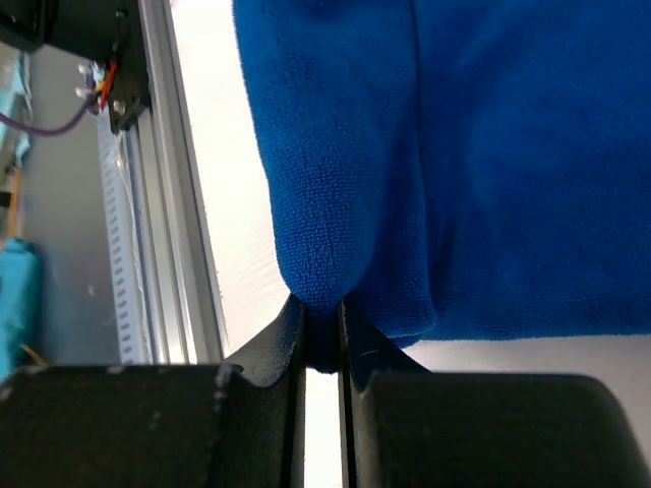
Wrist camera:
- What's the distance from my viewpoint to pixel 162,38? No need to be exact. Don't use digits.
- Fifteen inches.
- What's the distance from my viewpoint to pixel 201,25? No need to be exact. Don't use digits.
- Thirteen inches.
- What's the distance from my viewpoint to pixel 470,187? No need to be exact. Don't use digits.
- Six inches.
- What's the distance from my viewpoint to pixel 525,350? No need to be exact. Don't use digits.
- Six inches.
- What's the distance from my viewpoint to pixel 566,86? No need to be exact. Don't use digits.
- Six inches.
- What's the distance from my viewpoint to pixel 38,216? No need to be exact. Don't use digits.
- Twenty-three inches.
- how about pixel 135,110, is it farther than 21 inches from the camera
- No.
